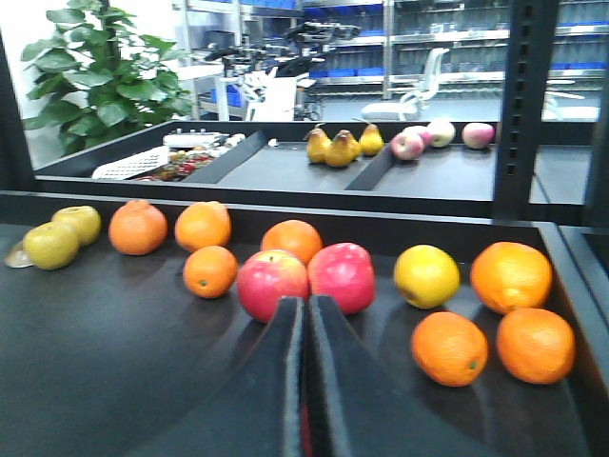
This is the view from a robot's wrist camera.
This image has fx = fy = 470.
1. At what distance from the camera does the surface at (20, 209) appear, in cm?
98.7 cm
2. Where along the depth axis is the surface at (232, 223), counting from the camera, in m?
0.844 m
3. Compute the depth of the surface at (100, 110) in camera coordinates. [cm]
223.2 cm
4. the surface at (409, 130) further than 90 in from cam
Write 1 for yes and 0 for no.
0
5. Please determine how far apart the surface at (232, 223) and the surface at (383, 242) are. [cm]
27.0 cm
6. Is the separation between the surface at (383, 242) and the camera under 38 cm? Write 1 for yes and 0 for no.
0
